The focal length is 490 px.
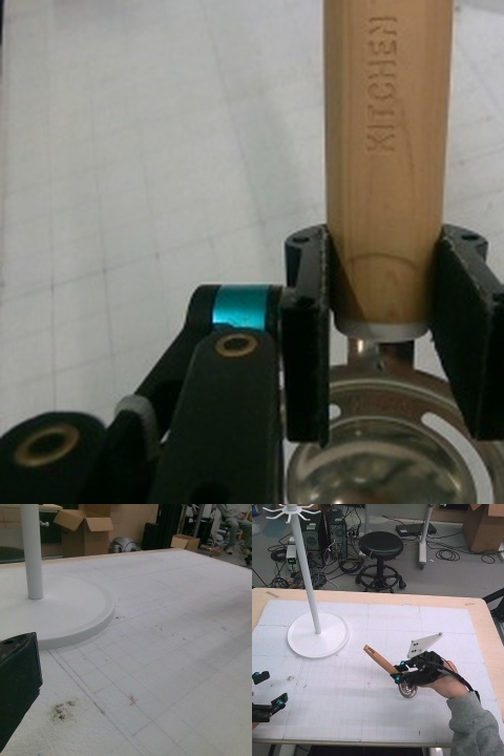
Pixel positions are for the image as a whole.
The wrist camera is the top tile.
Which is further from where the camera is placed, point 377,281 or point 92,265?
point 92,265

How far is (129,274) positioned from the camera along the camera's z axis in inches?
8.70

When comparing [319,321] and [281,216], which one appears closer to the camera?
[319,321]

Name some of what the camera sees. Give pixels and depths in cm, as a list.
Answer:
- handle (386, 148): 8.0 cm

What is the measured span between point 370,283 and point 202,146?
176mm

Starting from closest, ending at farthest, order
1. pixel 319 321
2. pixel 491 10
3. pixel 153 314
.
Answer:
pixel 319 321 → pixel 153 314 → pixel 491 10

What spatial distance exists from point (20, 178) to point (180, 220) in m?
0.090

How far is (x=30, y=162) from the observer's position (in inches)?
10.42

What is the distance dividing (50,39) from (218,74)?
11.4cm

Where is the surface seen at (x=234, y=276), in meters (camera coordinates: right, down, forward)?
(-0.007, 0.010, 0.209)

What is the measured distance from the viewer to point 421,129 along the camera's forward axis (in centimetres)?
7.7

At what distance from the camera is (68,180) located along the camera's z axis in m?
0.253

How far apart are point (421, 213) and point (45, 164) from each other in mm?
227

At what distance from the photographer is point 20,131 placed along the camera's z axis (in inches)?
10.91

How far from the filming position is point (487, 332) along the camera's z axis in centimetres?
6.7

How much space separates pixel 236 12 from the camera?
0.288 meters

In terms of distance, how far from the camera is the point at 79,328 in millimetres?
214

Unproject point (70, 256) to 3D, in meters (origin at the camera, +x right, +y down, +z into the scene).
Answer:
(-0.079, 0.002, 0.232)
